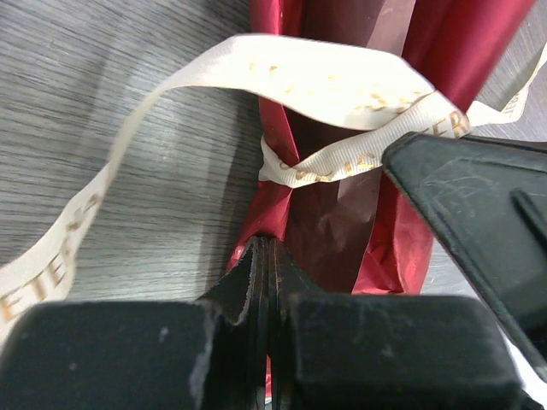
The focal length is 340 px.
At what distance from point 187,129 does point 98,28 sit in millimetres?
45

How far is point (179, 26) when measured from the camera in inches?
4.70

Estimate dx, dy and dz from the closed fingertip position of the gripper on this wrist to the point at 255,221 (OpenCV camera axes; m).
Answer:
(-0.005, -0.012, 0.001)

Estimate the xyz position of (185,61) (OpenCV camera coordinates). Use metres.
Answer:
(-0.034, -0.055, 0.125)

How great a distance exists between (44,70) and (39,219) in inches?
1.91

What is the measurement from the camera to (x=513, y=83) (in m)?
0.34

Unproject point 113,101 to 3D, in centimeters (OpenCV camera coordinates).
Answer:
(-5.5, -3.6, 11.5)

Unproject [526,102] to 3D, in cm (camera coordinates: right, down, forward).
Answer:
(29.8, -12.3, 39.3)

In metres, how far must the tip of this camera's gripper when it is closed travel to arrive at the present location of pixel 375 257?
0.06

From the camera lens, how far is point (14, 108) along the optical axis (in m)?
0.10

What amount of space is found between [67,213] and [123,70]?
0.175 feet

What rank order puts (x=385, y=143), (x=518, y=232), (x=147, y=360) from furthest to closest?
(x=385, y=143)
(x=518, y=232)
(x=147, y=360)

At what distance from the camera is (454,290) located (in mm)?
482

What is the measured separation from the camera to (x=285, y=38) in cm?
10.2

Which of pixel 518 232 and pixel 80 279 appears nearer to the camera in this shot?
pixel 518 232

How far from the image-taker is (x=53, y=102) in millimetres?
104

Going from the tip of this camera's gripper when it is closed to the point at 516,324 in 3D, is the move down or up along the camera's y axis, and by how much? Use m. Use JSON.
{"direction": "down", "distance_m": 0.018}

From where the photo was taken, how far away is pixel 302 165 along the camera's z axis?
12.8 cm

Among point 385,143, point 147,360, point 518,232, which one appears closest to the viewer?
point 147,360

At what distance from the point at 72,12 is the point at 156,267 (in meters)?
0.10

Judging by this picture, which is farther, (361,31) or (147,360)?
(361,31)

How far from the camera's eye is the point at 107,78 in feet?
0.36

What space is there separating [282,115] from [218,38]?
0.04 m

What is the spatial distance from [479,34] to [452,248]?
78mm

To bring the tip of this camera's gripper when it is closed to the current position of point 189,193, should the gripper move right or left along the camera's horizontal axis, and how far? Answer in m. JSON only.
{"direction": "left", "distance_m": 0.034}

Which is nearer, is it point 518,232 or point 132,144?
point 518,232

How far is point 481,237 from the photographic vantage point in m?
0.10
